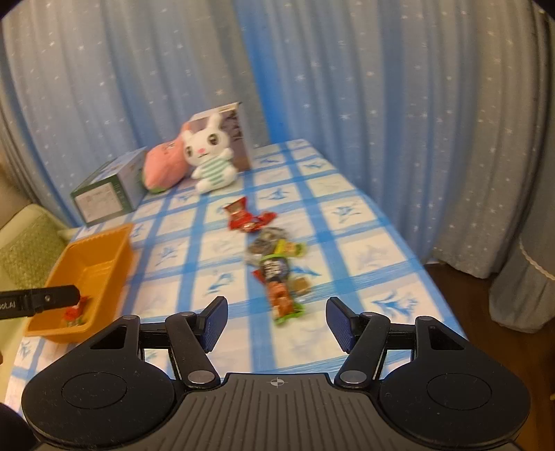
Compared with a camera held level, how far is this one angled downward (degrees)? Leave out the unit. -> 36
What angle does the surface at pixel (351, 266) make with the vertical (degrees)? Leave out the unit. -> 90
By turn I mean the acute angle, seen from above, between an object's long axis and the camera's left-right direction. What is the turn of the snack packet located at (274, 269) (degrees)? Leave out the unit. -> 77
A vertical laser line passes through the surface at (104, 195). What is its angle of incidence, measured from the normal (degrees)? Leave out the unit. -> 87
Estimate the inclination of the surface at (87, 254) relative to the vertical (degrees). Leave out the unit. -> 15
